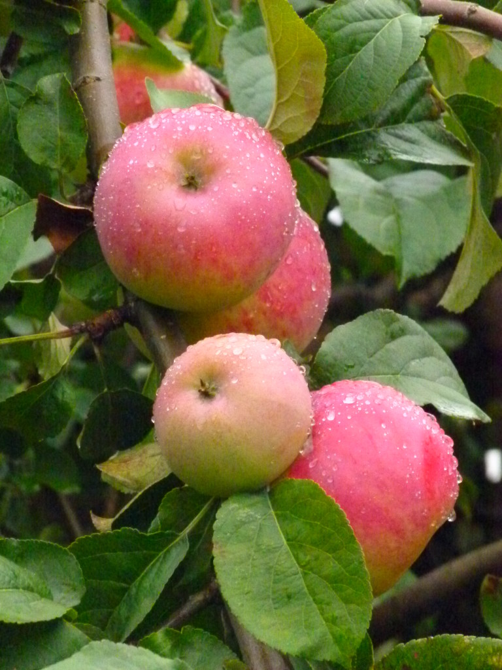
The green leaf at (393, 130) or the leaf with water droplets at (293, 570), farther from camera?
The green leaf.
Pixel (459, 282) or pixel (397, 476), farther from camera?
Pixel (459, 282).
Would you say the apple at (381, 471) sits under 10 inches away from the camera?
No.
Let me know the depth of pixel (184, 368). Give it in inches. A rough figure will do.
About 19 inches.
